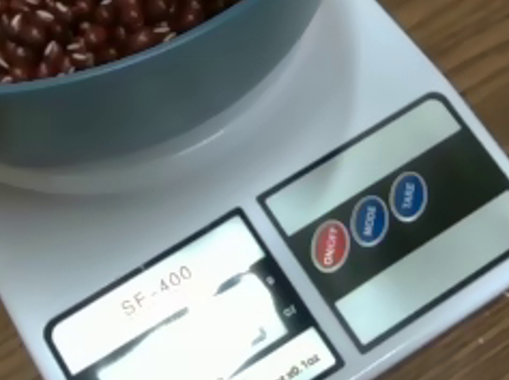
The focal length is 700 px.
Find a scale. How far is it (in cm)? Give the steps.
Pixel: (226, 271)
Edge pixels: (23, 336), (454, 90)
Apparent size = √((454 − 23)² + (336 − 90)²) = 496 px
True size ≈ 15.2 cm
Depth = focal length × true size ÷ apparent size = 700 × 15.2 ÷ 496 = 21.5 cm
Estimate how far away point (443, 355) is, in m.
0.212
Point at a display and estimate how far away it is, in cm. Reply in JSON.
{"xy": [194, 346], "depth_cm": 19.8}
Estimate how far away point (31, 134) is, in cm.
15.6
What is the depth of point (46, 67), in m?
0.189
